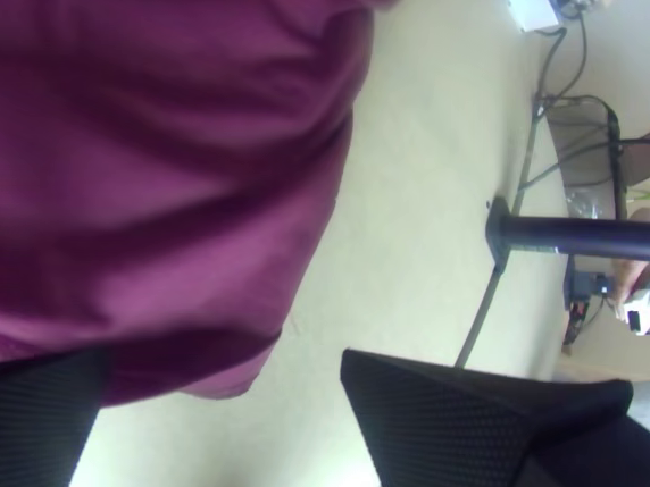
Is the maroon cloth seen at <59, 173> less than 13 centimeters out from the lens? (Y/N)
Y.
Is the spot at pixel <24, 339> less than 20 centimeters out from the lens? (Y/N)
Y.
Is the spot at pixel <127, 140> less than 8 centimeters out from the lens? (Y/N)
N.
